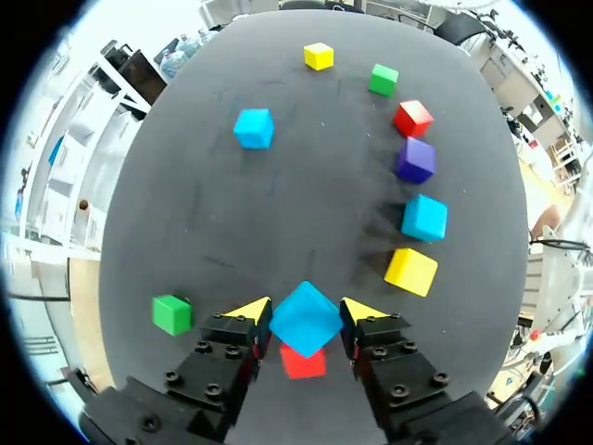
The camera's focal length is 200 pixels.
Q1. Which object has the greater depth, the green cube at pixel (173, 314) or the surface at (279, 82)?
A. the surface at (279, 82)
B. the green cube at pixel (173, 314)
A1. A.

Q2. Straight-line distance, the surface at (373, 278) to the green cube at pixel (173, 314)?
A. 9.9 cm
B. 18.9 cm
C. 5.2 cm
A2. B.

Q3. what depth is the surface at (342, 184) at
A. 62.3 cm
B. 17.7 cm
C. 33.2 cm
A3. B.

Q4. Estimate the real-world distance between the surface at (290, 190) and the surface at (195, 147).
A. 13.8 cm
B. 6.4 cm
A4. A.

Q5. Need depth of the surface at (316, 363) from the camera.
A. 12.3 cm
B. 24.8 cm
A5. A.

